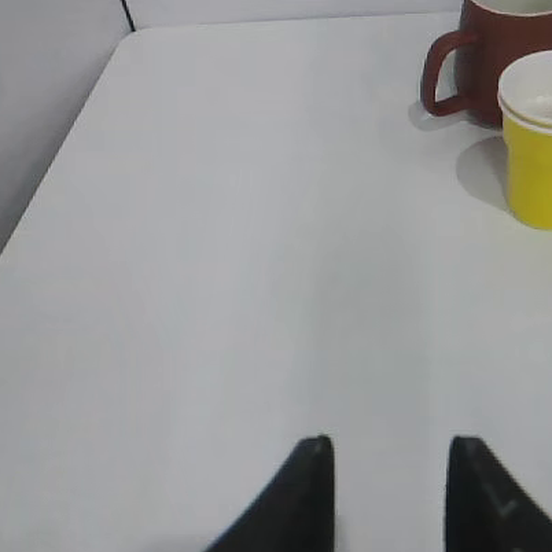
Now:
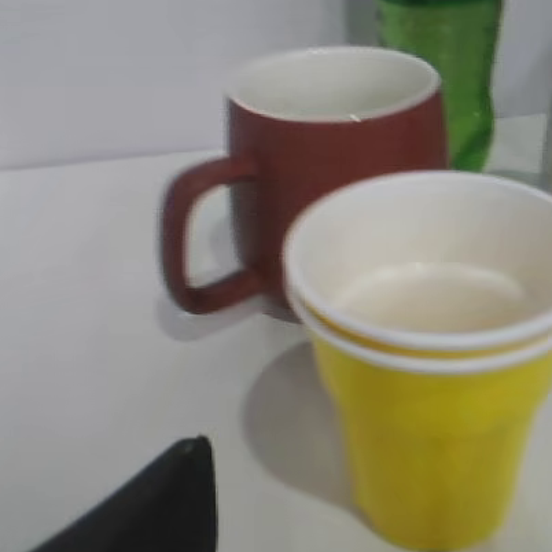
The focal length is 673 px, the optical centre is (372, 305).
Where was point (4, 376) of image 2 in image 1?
[336, 140]
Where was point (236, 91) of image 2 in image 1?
out of view
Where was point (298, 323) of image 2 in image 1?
[484, 129]
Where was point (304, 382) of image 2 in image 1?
[486, 157]
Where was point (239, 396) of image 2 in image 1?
[453, 160]
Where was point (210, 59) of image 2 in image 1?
out of view
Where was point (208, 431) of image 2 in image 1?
[438, 174]
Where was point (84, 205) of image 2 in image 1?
[356, 50]
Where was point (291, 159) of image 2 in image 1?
[498, 35]
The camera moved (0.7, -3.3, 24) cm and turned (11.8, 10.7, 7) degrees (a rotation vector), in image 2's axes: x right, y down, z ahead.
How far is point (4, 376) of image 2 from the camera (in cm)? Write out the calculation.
Same point in image 1: (336, 140)
Lens distortion: small
Corrected for the turn = (336, 140) rotated by (-11.8, -10.7, -7) degrees = (198, 292)
Parallax in x = 198 − 4 = 194 px
Pixels from centre = 198 − 372 = -174 px
Depth = (focal length × move right − pixels from centre × move ahead) / parallax = (673 × 0.7 − (-174) × 24) / 194 = (471.1 − (-4176)) / 194 = 4647.1 / 194 = 24.0 cm
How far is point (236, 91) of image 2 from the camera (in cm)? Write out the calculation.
Same point in image 1: out of view, so can't triangulate
Estimated depth ≈ 24.7 cm
